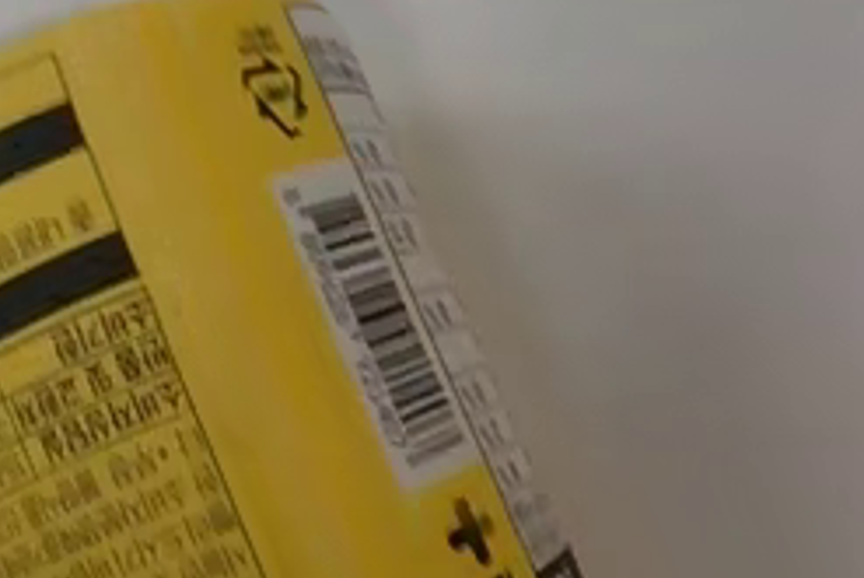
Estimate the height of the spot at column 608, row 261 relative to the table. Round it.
0.00 m
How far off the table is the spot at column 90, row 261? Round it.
0.06 m
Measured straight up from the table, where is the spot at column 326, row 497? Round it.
0.06 m
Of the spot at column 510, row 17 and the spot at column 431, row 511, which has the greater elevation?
The spot at column 431, row 511
